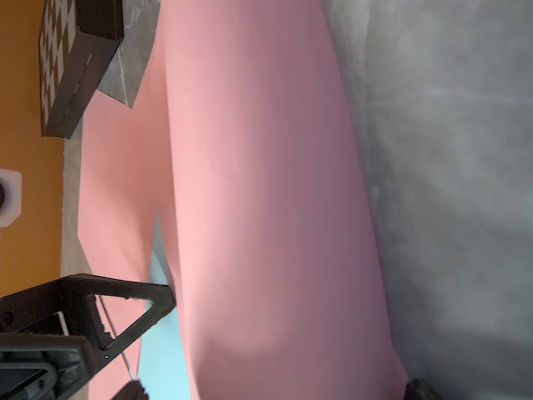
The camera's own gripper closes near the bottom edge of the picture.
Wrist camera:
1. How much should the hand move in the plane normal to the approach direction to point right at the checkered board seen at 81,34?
0.177 m to the left, 0.083 m up
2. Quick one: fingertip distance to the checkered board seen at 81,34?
About 0.333 m
